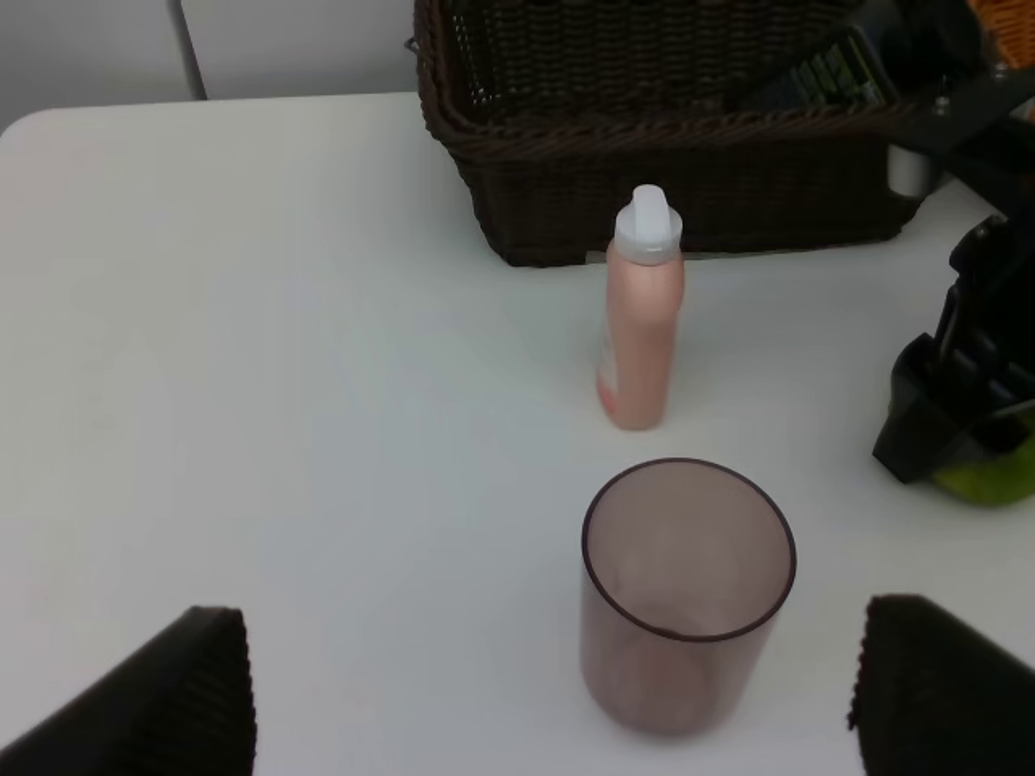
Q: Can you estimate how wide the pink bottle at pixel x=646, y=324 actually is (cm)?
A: 3.1 centimeters
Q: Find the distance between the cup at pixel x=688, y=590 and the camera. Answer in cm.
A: 38.6 centimeters
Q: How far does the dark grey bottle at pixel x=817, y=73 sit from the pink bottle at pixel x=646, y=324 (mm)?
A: 185 millimeters
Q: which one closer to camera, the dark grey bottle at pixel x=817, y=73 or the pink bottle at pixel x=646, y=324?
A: the pink bottle
